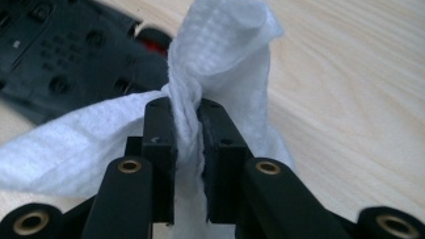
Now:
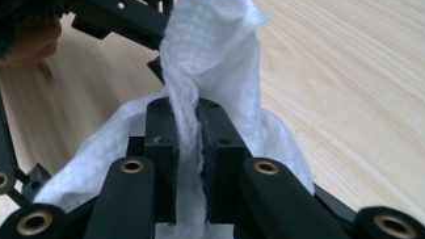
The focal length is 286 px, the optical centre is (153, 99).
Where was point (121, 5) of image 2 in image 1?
moved
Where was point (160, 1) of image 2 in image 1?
moved
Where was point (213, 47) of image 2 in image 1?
moved
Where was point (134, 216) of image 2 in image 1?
on the gripper
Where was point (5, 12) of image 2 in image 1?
moved
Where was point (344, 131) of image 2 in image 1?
[177, 4]
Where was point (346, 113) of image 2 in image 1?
out of view
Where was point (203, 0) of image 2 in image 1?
moved
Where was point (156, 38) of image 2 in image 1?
moved
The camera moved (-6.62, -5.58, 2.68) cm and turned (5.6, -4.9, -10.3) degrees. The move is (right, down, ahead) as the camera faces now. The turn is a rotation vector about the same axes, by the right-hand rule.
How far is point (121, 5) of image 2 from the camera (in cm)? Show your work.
Match in image 1: it moved, so can't triangulate
Depth by eye ≈ 11.3 cm
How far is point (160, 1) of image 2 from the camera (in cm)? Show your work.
Match in image 1: it moved, so can't triangulate
Depth by eye ≈ 13.1 cm
